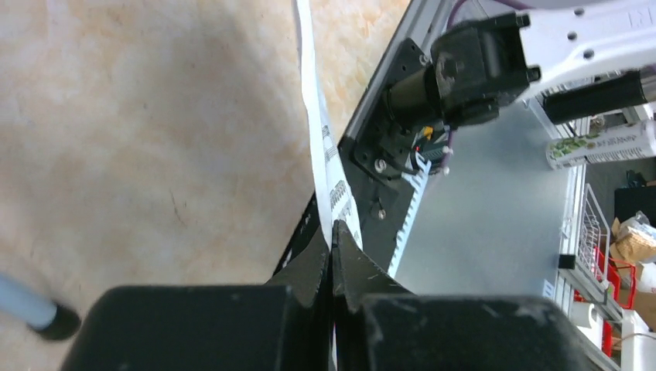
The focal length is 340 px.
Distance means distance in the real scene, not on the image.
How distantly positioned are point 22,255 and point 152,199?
77 mm

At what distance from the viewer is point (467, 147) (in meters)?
0.49

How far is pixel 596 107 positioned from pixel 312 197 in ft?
1.98

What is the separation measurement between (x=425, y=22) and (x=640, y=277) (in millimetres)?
2870

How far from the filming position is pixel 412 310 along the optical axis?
33 millimetres

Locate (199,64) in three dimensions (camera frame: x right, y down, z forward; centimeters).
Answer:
(-11.0, -10.0, 27.5)

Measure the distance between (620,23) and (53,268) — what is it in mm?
437

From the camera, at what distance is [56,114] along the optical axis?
21.5 centimetres

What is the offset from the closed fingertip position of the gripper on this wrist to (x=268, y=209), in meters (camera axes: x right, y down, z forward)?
(-0.058, 0.001, 0.146)

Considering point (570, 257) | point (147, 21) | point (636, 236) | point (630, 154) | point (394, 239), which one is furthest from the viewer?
point (636, 236)

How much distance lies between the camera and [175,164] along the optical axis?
0.832 ft

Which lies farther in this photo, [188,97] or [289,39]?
[289,39]

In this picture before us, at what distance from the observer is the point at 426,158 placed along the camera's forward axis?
1.421 feet

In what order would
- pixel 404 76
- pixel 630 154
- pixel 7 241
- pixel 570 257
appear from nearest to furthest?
pixel 7 241
pixel 404 76
pixel 630 154
pixel 570 257

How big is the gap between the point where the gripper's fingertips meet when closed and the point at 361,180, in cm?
21.2

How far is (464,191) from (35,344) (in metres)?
0.46

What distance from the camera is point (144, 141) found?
243 millimetres

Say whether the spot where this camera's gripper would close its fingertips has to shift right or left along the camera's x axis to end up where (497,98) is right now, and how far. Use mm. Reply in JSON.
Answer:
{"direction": "right", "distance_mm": 140}

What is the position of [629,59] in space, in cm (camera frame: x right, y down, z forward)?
(23.4, -10.0, 26.2)

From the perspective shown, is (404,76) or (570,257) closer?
(404,76)

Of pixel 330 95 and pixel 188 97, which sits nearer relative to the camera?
pixel 188 97

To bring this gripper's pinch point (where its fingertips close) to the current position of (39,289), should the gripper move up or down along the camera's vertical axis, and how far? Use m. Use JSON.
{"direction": "down", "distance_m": 0.043}

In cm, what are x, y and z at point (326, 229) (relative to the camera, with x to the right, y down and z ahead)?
(-0.3, 1.7, 12.7)

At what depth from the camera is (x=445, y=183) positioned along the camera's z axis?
450 mm

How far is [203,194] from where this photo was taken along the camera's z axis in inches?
10.37

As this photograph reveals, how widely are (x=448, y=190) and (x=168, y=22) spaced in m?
0.37

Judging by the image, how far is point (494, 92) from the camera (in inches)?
10.80
